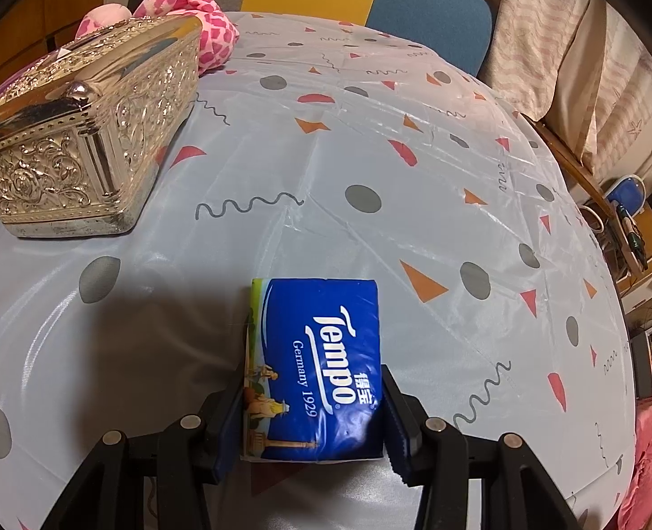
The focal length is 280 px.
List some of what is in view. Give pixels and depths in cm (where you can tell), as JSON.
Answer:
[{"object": "blue Tempo tissue pack", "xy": [319, 365], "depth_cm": 9.4}, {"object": "pale tablecloth", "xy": [363, 163], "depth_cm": 21.8}, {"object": "pink spotted plush", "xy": [211, 28]}, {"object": "embossed silver box", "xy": [85, 136]}]

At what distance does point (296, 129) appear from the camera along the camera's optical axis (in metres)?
0.222

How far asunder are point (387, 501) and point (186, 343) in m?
0.122

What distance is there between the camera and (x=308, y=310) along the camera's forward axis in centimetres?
10.5

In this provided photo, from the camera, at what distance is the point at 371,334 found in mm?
102

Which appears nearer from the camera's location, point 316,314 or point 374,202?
point 316,314

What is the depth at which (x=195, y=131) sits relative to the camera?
0.193 m

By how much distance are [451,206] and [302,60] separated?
1.083 feet

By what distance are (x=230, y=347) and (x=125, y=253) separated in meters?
0.082

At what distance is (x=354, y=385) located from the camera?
0.300ft

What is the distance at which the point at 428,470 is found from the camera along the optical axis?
0.189ft

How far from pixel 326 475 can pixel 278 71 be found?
40.2 cm

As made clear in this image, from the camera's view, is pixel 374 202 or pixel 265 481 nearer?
pixel 265 481

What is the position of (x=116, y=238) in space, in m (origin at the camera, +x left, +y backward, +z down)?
(0.121, -0.127, -0.019)

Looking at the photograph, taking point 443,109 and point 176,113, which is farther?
point 443,109

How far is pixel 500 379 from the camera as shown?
0.467 feet

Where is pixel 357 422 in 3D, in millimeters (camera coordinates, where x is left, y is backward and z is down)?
(-12, -86, 55)

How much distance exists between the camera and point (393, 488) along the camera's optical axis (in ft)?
0.312
